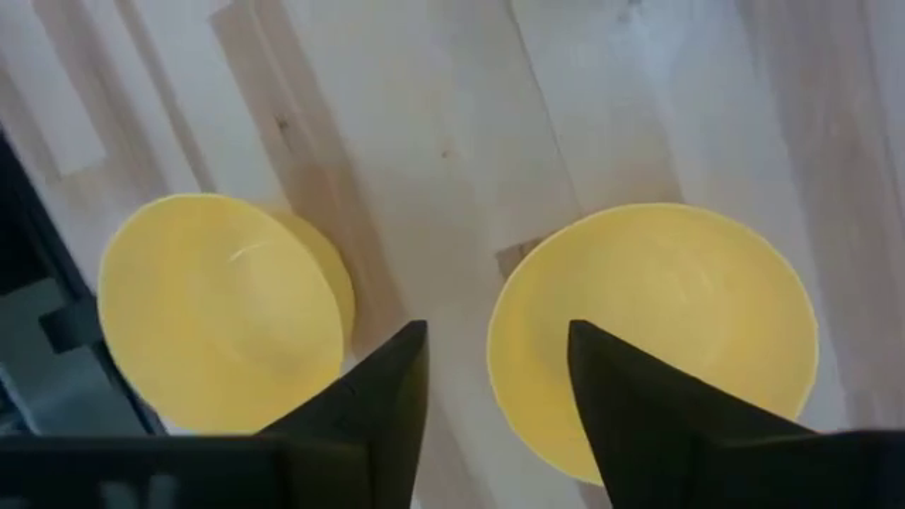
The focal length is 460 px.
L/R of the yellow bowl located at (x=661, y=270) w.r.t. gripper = right
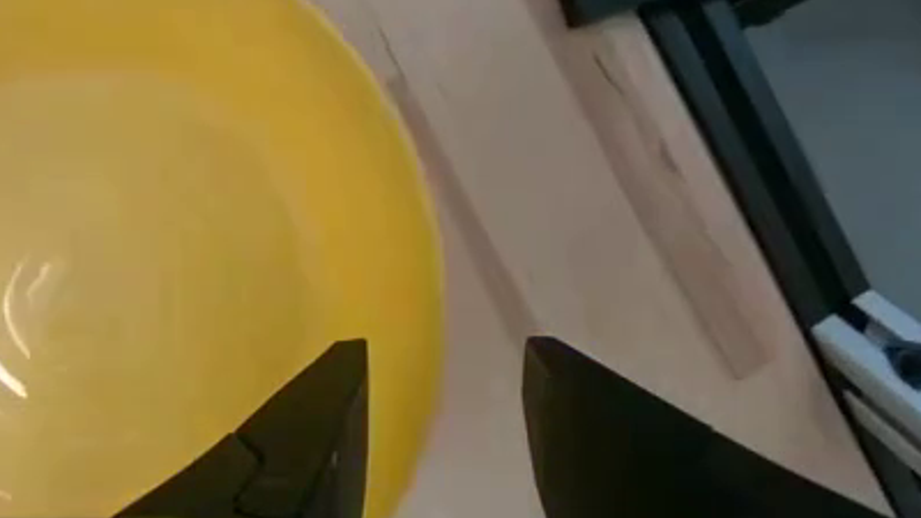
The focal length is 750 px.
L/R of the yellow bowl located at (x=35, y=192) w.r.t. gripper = left
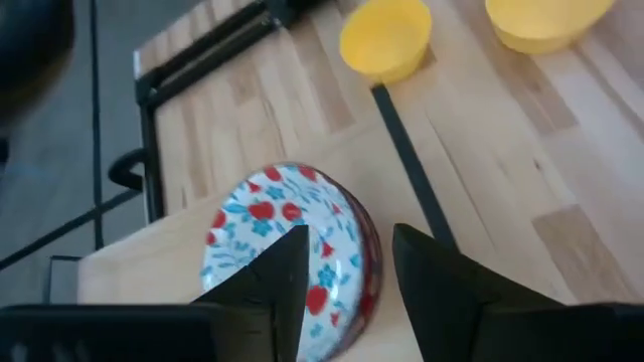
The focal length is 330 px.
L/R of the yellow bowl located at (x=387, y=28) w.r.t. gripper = right
